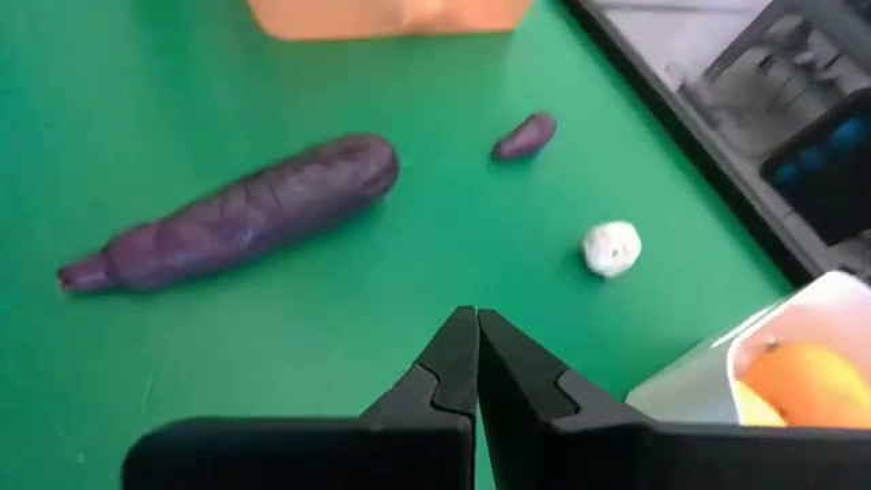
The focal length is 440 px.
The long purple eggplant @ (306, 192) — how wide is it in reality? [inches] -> around 1.3 inches
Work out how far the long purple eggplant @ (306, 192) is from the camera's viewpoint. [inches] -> around 8.4 inches
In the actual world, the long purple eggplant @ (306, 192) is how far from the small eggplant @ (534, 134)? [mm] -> around 176 millimetres
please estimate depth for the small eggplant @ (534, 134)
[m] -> around 0.315 metres
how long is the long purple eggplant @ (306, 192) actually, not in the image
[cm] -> around 15.7 centimetres
